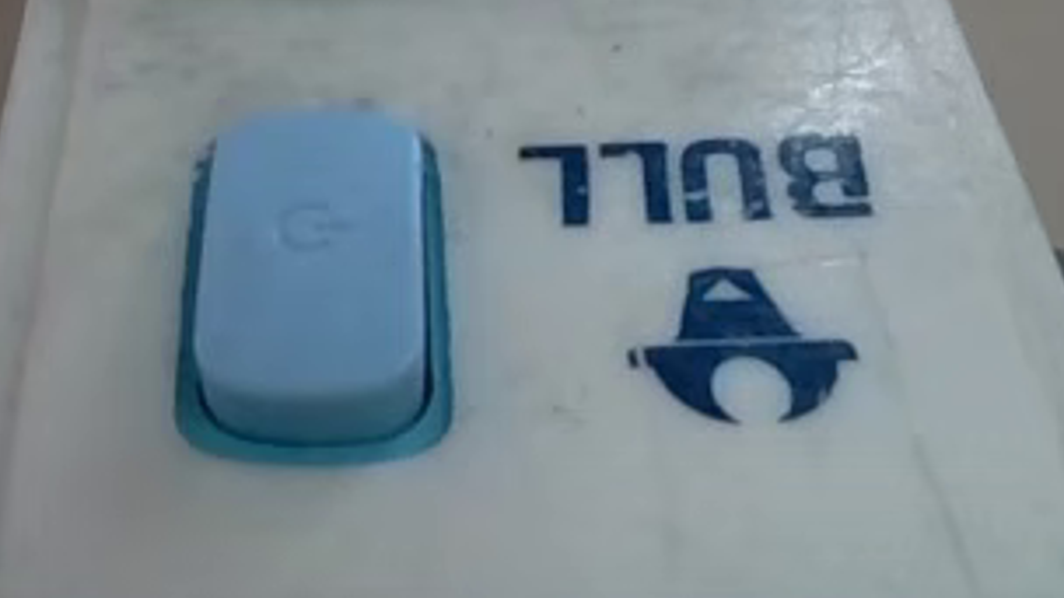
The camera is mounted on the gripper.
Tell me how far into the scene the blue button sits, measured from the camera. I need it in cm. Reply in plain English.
About 6.4 cm.
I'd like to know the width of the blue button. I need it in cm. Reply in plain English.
roughly 1.1 cm
